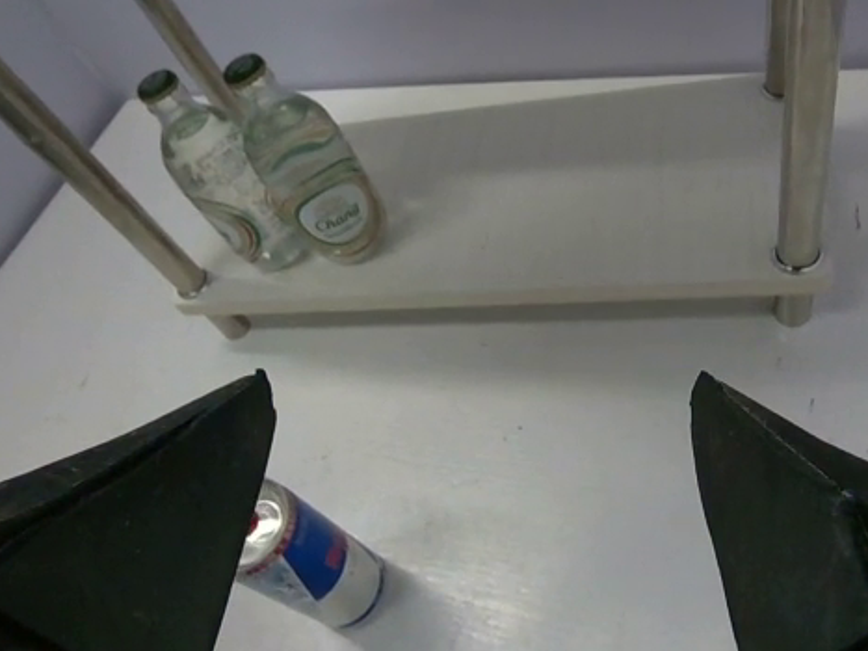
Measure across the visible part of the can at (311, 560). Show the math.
Real size ~ 4.7 cm
Opposite edges: (289, 605), (330, 523)
Size in pixels = sqrt((330 - 289)**2 + (605 - 523)**2) = 92 px
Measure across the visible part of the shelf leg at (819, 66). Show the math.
Real size ~ 2.3 cm
Opposite edges: (786, 65), (838, 68)
Size in pixels = sqrt((838 - 786)**2 + (68 - 65)**2) = 52 px
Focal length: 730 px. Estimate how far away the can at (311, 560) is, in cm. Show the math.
Depth = focal length * real size / size in pixels = 730 * 4.7 / 92 = 37.3 cm
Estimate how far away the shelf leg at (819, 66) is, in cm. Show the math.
Depth = focal length * real size / size in pixels = 730 * 2.3 / 52 = 32.3 cm
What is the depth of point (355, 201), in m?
0.52
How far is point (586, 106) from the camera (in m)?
0.59
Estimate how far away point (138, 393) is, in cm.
63.3
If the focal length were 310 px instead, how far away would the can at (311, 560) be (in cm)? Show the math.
Depth = focal length * real size / size in pixels = 310 * 4.7 / 92 = 15.8 cm
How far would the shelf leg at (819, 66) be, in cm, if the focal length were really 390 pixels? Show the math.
Depth = focal length * real size / size in pixels = 390 * 2.3 / 52 = 17.2 cm
